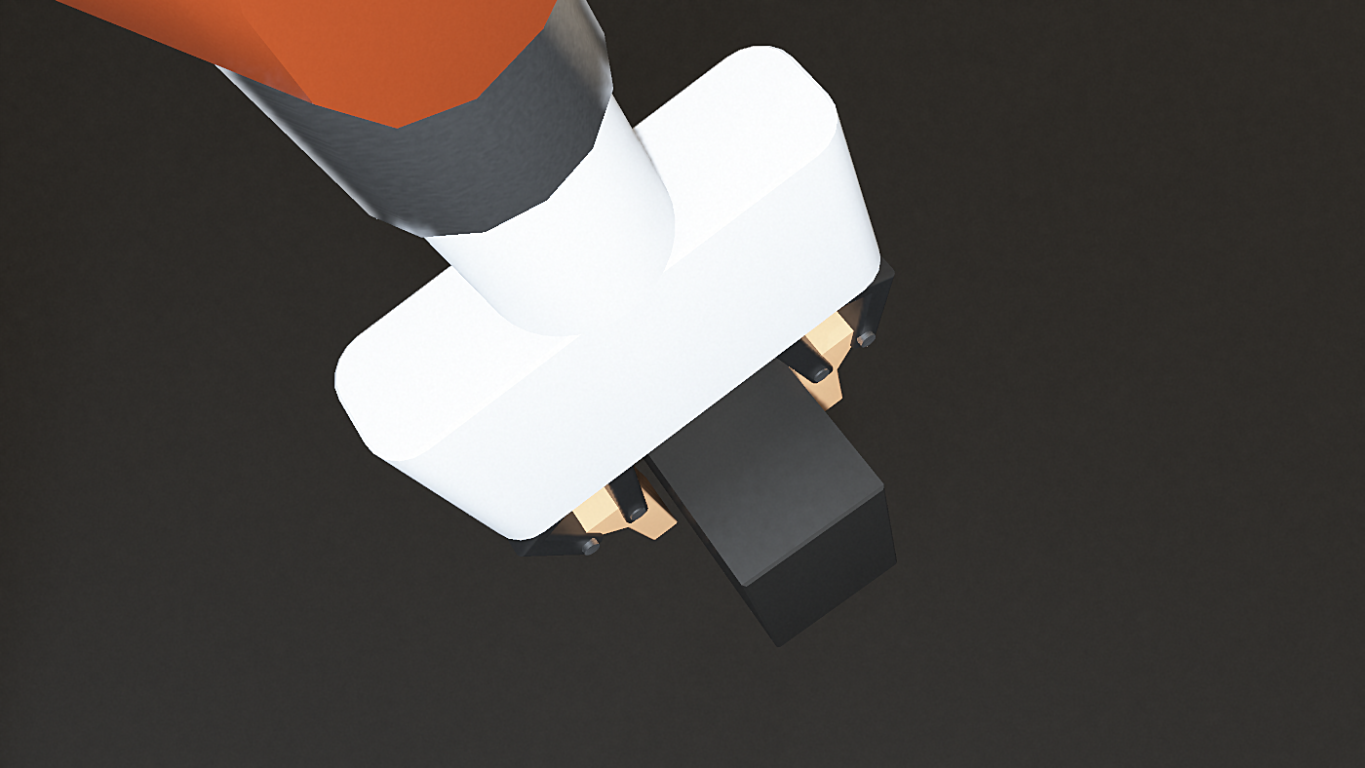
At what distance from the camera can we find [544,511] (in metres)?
0.298

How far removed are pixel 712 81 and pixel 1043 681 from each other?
590mm

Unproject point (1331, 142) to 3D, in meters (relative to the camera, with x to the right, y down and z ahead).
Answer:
(0.848, -0.315, 1.704)

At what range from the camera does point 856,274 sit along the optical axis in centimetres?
29.7

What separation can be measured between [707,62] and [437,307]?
1.420 metres

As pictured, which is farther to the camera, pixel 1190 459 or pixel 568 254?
pixel 1190 459

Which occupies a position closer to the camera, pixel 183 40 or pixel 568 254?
pixel 183 40

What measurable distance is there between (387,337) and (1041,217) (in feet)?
3.894

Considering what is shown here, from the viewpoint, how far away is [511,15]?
0.157 metres

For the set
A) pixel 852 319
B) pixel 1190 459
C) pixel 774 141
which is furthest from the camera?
pixel 1190 459

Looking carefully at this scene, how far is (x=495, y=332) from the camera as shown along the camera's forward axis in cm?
25.5

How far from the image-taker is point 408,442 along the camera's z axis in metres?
0.252

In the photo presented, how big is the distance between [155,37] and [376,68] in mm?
25

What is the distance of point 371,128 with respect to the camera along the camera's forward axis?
0.573 ft

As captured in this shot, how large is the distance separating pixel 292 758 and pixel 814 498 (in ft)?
1.366

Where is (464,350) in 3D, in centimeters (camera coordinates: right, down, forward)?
(-4.3, -0.7, 25.6)

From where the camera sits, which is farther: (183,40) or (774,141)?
(774,141)

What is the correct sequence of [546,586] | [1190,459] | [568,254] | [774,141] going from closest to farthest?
[568,254] → [774,141] → [546,586] → [1190,459]

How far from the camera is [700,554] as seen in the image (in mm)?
818

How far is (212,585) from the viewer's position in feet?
2.413

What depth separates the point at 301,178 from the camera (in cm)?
119.0

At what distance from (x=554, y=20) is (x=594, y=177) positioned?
0.034 metres

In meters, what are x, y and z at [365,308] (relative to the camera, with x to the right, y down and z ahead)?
(-0.246, -0.059, 1.013)
